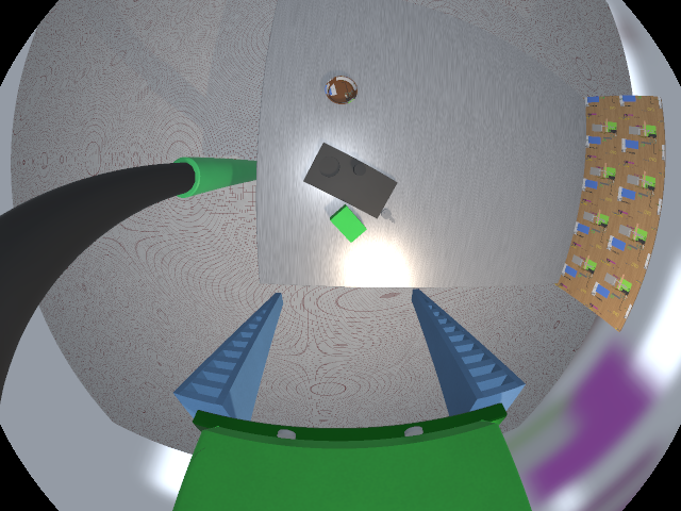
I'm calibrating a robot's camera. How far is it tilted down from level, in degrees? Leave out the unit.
68

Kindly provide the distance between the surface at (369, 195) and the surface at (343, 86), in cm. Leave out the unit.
23.4

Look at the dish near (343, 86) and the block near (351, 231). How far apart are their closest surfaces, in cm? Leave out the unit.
20.4

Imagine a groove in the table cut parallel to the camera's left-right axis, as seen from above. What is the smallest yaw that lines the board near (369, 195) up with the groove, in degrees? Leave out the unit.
28

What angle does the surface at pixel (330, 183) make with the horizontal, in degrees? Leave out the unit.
0

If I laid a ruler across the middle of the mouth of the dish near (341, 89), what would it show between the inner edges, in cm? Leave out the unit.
5.9

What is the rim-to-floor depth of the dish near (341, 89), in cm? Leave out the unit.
1.4

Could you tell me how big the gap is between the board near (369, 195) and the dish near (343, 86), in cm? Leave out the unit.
8.2

